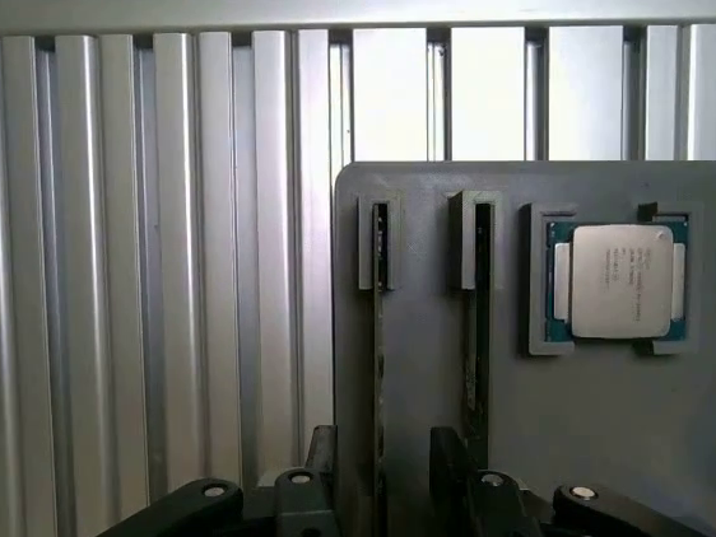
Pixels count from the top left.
From this photo, how wide is the processor chip? 1.5 inches
Give an estimate of the distance between the processor chip @ (613, 279) and the grey holder plate @ (433, 370). 3.0 inches
